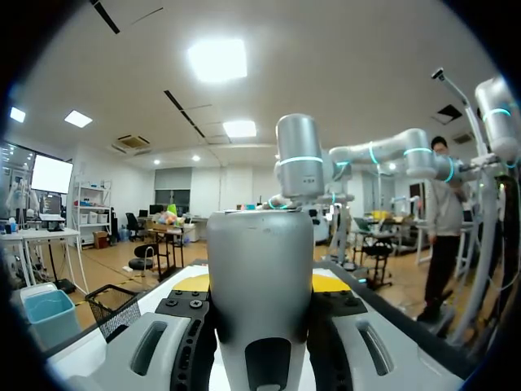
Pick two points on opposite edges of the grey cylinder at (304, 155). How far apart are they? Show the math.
Real span: about 8.8 cm
Endpoints: (280, 158), (321, 154)
Span in pixels = sqrt((321 - 280)^2 + (158 - 154)^2) = 41 px
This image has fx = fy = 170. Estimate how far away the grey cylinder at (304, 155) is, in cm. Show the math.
Distance from the camera = focal length * real span / span in pixels = 170 * 8.8 / 41 = 36.5 cm
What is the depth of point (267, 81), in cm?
184.8
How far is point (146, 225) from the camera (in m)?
4.354
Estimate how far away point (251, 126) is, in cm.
309.6
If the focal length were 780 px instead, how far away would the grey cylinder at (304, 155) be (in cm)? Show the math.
Distance from the camera = focal length * real span / span in pixels = 780 * 8.8 / 41 = 167.4 cm
